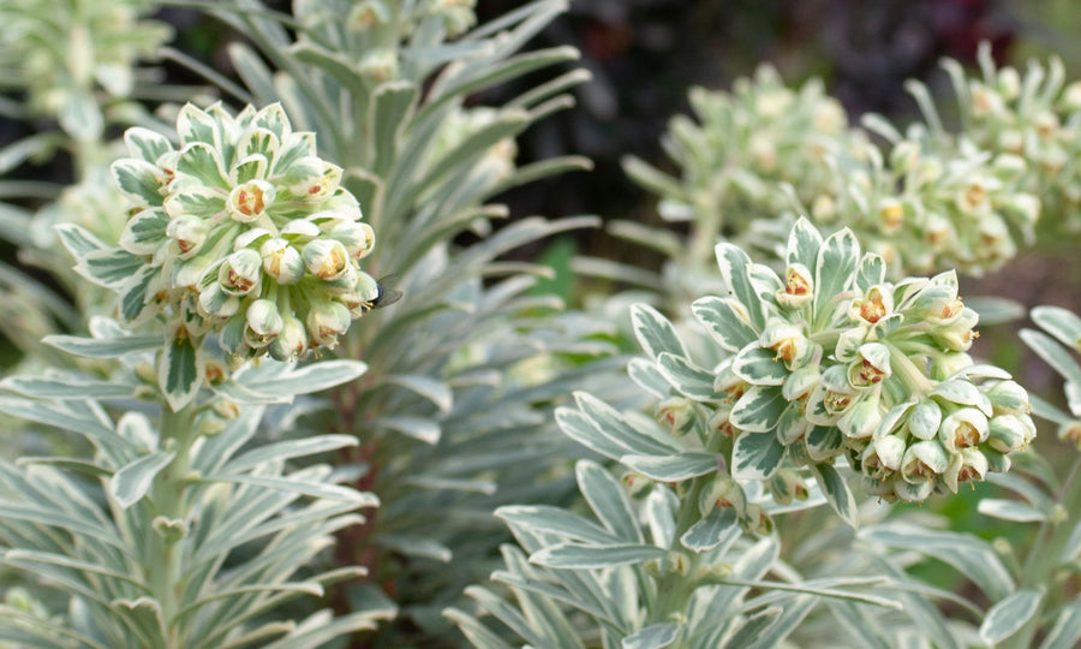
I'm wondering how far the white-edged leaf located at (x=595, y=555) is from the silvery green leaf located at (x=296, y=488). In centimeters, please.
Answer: 9.1 cm
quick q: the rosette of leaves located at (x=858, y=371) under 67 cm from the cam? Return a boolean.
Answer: true
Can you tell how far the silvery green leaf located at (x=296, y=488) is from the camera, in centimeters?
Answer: 46.2 cm
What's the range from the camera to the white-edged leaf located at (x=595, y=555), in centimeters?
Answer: 45.9 cm
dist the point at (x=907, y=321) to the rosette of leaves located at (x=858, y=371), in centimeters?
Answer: 2.6 cm
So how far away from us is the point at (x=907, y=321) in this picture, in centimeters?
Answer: 42.4 cm
